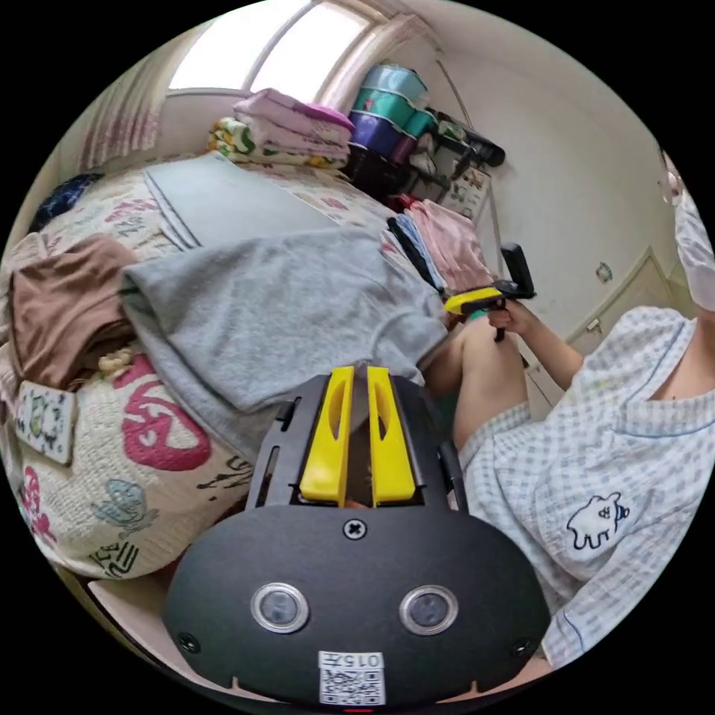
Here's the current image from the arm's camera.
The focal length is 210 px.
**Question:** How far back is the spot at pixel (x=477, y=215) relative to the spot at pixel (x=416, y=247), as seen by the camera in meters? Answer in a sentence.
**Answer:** Behind the spot at pixel (x=416, y=247), at a greater camera distance, sits the spot at pixel (x=477, y=215), by 1.145 m.

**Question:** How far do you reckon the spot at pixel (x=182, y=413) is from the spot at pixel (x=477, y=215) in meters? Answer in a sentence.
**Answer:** The straight-line distance between the spot at pixel (x=182, y=413) and the spot at pixel (x=477, y=215) is 3.002 m.

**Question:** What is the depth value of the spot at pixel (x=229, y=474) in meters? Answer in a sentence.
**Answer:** Measured from the camera, the spot at pixel (x=229, y=474) is 0.235 m away.

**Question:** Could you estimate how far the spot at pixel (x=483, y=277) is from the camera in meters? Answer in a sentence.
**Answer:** The spot at pixel (x=483, y=277) sits 0.776 m from the camera.

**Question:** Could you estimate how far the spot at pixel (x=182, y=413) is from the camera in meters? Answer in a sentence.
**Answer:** Seen from the camera, the spot at pixel (x=182, y=413) lies at a depth of 0.196 m.

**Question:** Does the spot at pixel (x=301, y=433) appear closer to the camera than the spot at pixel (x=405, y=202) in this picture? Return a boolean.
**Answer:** true

